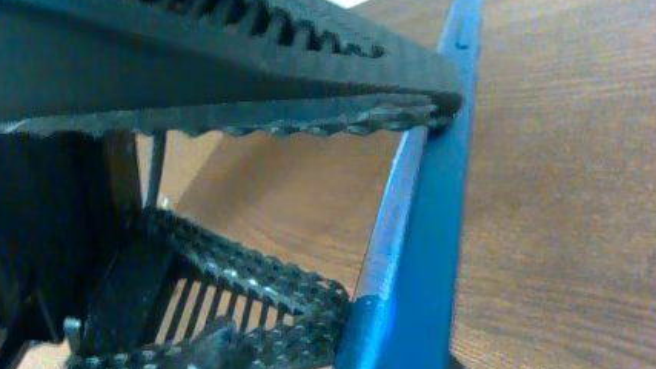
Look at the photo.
1. Could you estimate how far the spot at (532, 259) is from the camera? Round it.
30 cm
2. Which is at less depth: the spot at (14, 280) or the spot at (512, 362)?
the spot at (14, 280)
3. how far the spot at (14, 280) from the spot at (532, 259)
Round it.
27 cm
4. Is the spot at (298, 191) set back farther from the camera than the spot at (374, 46)?
yes
5. How far back from the lens is the spot at (480, 315)? Round it.
30 cm
6. the camera and the spot at (2, 96) less than 10 cm apart?
yes
7. How far is the spot at (298, 191) to the spot at (480, 315)? Round it.
30 cm
